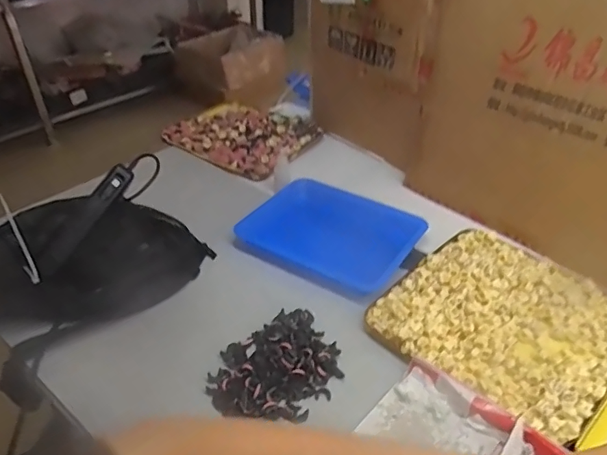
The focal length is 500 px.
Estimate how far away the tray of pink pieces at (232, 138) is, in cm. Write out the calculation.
Opposite edges: (166, 127), (300, 153)
Actual size ≈ 24.9 cm
Size in pixels = √((300 - 166)² + (153 - 127)²) = 136 px
Depth = focal length × actual size / size in pixels = 500 × 24.9 / 136 = 91.5 cm
